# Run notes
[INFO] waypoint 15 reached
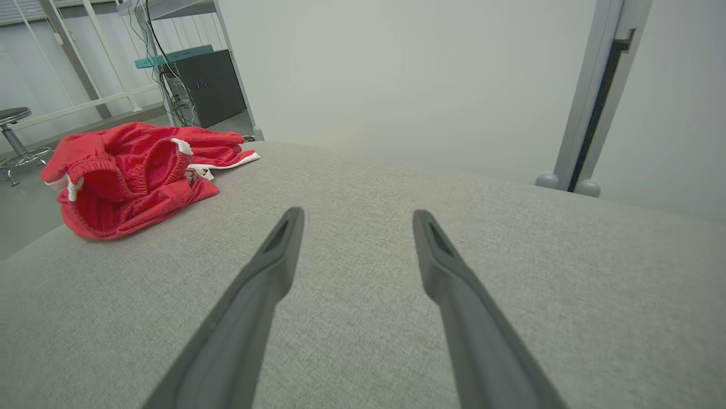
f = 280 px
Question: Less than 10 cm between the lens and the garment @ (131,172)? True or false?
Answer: false

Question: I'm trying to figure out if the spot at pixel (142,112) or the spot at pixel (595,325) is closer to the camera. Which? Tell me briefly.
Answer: Should be the spot at pixel (595,325).

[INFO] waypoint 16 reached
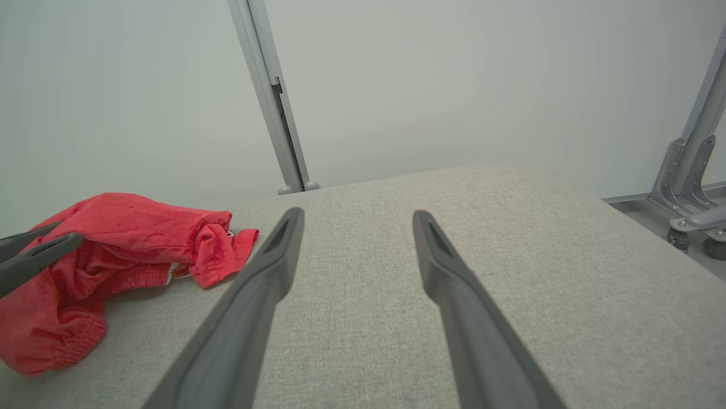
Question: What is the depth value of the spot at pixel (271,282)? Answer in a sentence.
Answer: I'd estimate 8 cm.

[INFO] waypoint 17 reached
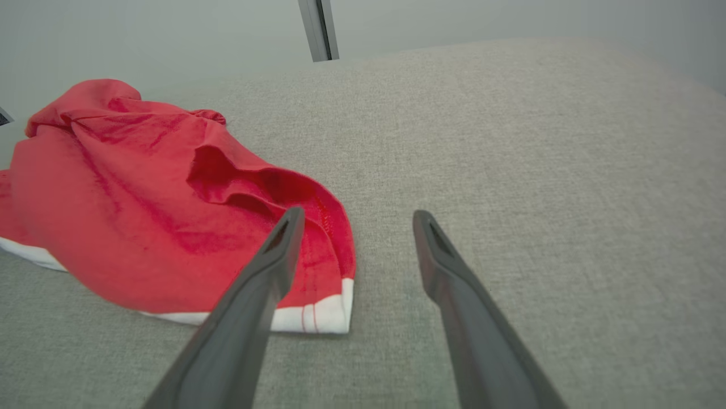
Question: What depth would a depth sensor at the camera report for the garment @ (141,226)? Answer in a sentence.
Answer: Its depth is about 15 cm.

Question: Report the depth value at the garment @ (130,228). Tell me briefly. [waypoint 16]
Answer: 22 cm.

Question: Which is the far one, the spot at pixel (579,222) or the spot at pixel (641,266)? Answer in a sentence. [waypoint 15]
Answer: The farther one is the spot at pixel (579,222).

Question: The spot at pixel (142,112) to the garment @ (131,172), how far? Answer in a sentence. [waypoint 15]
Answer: They're about 287 cm apart.

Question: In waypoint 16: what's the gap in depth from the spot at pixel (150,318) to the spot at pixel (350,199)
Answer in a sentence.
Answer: The spot at pixel (350,199) is 14 cm farther back.

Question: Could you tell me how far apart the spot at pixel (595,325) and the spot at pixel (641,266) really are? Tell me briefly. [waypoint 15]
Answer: Roughly 8 cm.

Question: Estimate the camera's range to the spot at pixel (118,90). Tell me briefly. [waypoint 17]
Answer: 24 cm from the camera.

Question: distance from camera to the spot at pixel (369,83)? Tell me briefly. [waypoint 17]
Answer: 28 cm, roughly.

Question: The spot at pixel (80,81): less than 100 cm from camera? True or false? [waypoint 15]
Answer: false

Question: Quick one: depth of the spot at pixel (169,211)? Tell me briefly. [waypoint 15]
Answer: 33 cm.

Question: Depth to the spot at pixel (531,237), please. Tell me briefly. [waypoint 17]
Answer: Close to 14 cm.

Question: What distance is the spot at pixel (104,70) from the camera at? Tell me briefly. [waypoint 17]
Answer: Looks like 66 cm.

